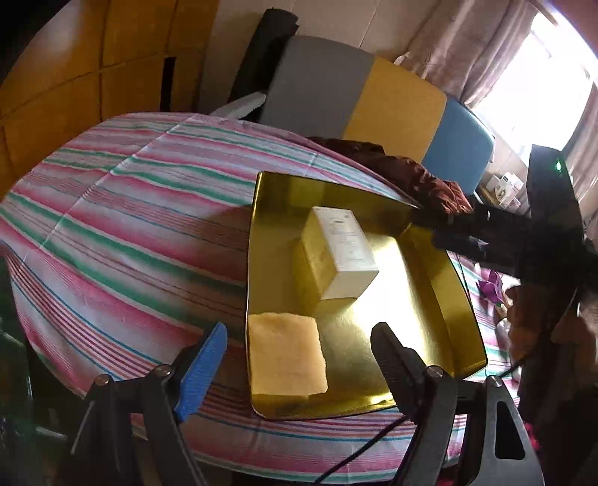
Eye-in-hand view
Are the camera and the pale carton at (340, 258) separated by more than 4 inches?
A) Yes
B) No
Answer:
A) Yes
Camera-to-pixel (361, 246) range?
A) 31 inches
B) 17 inches
C) 9 inches
Answer:
C) 9 inches
Is pixel (356, 97) in front of the gold tray at (441, 299), as seen from the camera?
A) No
B) Yes
Answer:
A) No
